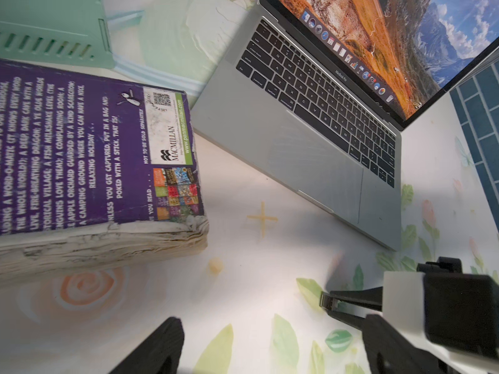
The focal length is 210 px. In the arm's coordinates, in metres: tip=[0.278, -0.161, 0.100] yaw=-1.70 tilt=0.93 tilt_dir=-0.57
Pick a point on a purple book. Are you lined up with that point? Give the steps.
Purple book: pixel (78, 145)
Where the gripper would land, going straight down: (217, 302)
Offset right in the picture ≈ -0.104 m
Offset up in the picture ≈ 0.091 m
Picture right, in the arm's axes = (cos(yaw), sin(yaw)) = (cos(-1.70), sin(-1.70)) = (-0.129, -0.992)
Picture up, in the arm's axes = (-sin(yaw), cos(yaw)) = (0.992, -0.129)
Move = offset right × picture right + offset up × picture up = -0.104 × (-0.129, -0.992) + 0.091 × (0.992, -0.129) = (0.104, 0.091) m
New position = tip + move = (0.278, -0.161) + (0.104, 0.091) = (0.382, -0.070) m
Length of the move = √(0.104² + 0.091²) = 0.138 m
Lined up (within 0.02 m)? 0.138 ≥ 0.02, so no
